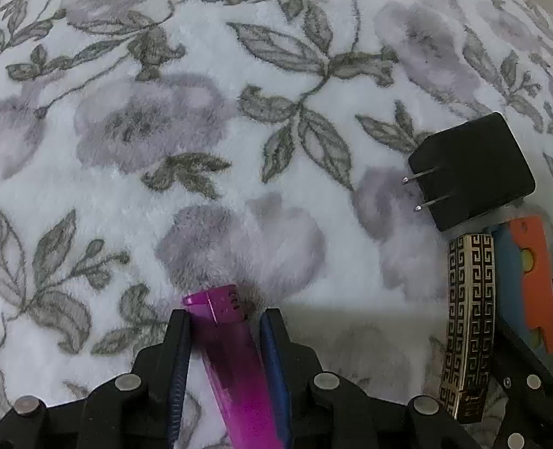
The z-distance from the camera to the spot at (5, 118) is 13.3 centimeters.
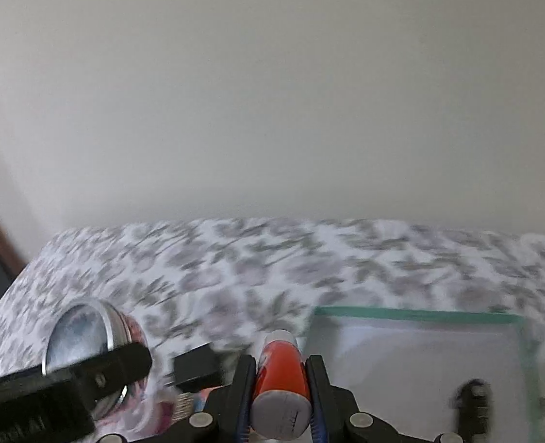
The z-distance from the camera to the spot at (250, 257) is 42.7 centimeters.
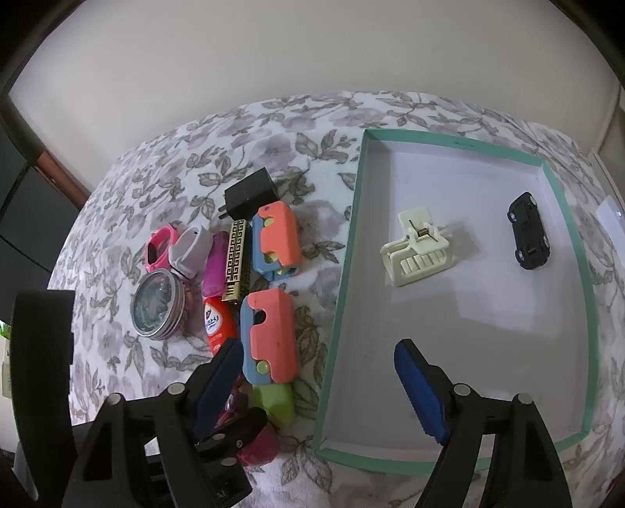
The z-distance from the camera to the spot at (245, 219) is 23.0 centimeters.
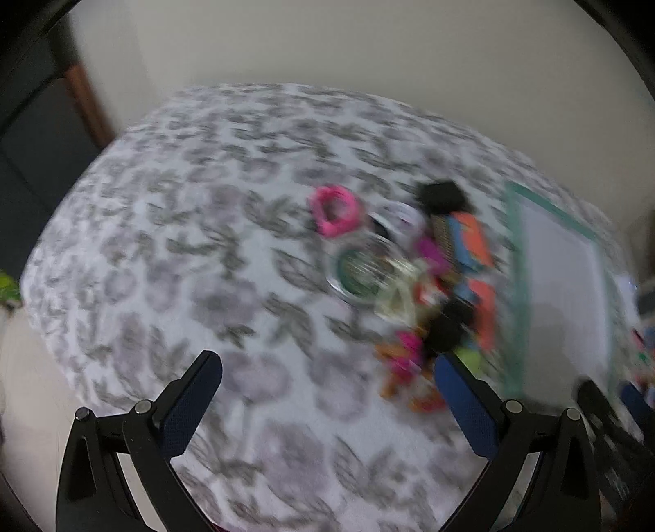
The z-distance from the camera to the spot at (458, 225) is 24.5 centimeters.
